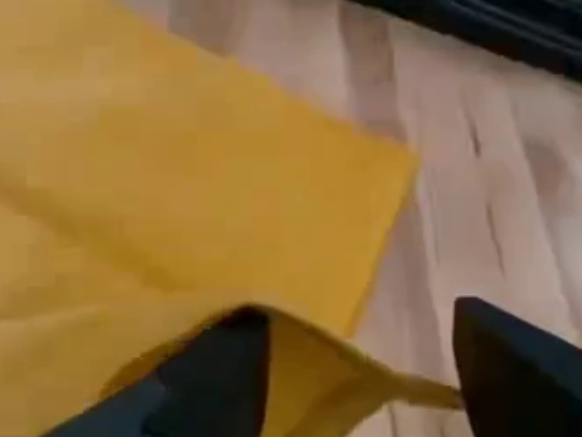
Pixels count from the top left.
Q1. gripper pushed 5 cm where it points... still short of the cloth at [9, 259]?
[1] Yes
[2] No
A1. 1

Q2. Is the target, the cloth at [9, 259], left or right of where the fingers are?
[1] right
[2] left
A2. 2

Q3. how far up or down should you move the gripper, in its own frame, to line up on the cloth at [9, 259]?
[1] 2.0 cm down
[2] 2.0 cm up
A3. 1

